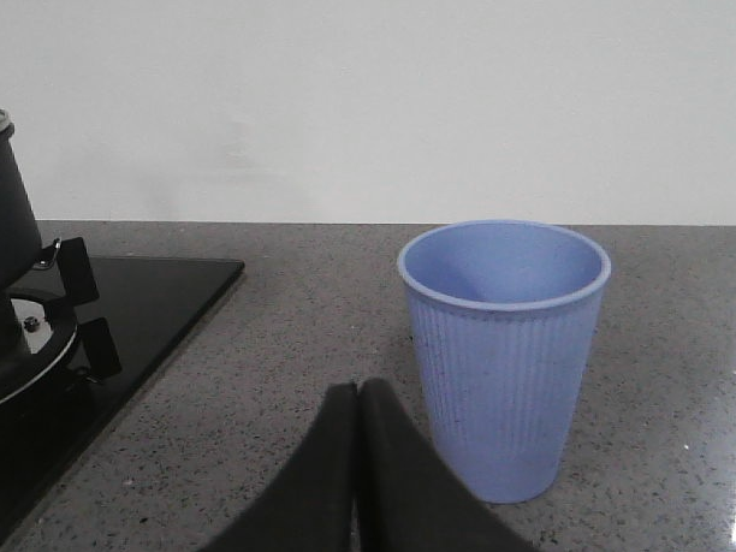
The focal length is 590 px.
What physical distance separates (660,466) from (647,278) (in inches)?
7.70

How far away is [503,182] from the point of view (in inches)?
20.83

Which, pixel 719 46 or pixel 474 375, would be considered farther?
pixel 719 46

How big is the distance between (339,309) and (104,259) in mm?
224

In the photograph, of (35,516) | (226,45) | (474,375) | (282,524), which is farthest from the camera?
(226,45)

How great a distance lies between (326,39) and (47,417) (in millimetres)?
357

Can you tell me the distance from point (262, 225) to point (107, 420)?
28.3cm

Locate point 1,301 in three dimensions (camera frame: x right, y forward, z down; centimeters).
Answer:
(-22.7, 36.6, 1.6)

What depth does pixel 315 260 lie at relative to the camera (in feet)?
1.65

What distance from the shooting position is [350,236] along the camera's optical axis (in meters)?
0.54

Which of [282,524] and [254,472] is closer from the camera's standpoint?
[282,524]

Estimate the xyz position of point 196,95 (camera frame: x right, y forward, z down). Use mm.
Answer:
(-157, 539, -165)

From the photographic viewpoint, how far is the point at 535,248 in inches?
10.61

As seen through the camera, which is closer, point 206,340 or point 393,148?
point 206,340

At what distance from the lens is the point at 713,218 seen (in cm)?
51.7

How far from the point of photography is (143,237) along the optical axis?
22.38 inches

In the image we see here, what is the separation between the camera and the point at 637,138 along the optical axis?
49.4 centimetres

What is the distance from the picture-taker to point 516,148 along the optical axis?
514mm

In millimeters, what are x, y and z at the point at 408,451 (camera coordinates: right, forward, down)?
(6, 86, 25)

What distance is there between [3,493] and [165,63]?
38.6cm

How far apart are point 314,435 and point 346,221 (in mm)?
490

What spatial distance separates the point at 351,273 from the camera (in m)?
0.48

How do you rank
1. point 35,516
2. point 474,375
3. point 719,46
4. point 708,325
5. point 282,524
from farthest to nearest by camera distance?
point 719,46 > point 708,325 > point 35,516 > point 474,375 > point 282,524
